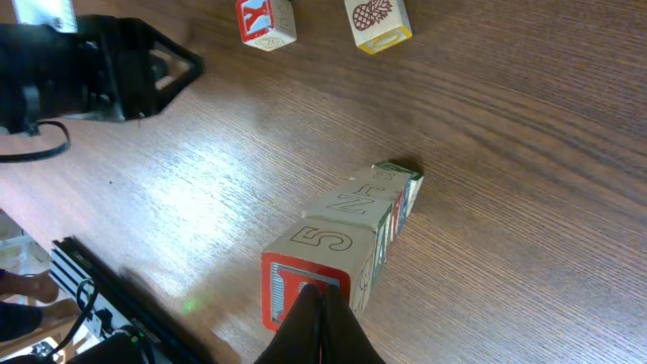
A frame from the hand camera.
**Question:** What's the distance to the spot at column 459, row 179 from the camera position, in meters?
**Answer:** ~0.216 meters

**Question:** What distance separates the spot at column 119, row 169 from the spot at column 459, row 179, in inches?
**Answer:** ~14.3 inches

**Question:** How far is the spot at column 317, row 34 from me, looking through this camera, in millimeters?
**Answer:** ~246 millimeters

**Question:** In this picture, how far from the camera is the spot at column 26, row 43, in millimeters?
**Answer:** ~187 millimeters

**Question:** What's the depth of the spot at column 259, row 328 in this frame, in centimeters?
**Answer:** ~31.7 centimeters

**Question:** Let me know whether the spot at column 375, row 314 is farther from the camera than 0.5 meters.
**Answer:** no

